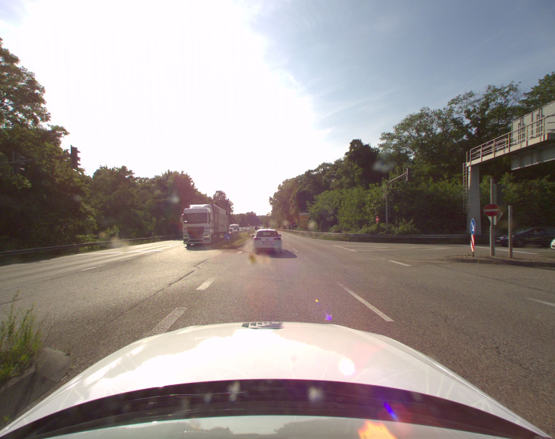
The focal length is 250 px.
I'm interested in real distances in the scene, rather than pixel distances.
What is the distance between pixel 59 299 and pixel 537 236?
27.3 m

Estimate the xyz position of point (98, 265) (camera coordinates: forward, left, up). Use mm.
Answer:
(11023, 8344, -2102)

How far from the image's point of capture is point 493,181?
3447 cm

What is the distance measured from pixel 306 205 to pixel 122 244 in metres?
51.4

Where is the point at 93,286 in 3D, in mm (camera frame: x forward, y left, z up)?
(6588, 5151, -1832)

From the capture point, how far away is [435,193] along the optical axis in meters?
27.1

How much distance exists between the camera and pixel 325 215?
45620 mm

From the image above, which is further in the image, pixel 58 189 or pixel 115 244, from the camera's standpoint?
pixel 115 244

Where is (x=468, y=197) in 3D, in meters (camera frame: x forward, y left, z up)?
(25.79, -18.23, 2.07)

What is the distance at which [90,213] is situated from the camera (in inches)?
998

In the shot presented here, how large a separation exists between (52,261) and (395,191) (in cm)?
3038

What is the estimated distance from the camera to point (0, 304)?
5021 mm

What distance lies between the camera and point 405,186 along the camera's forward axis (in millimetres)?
27922

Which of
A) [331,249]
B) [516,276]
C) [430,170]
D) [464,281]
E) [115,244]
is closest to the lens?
[464,281]

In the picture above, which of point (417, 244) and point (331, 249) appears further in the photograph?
point (417, 244)

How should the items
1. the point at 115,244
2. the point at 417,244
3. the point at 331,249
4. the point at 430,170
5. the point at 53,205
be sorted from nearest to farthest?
the point at 331,249, the point at 417,244, the point at 53,205, the point at 115,244, the point at 430,170

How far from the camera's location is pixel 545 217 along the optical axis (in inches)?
1098

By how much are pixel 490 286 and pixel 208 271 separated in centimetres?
804

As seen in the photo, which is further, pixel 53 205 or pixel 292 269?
pixel 53 205

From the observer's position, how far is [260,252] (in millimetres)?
15344

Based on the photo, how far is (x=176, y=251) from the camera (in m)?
16.9

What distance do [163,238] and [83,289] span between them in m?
36.8

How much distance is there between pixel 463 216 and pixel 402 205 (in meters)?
5.44
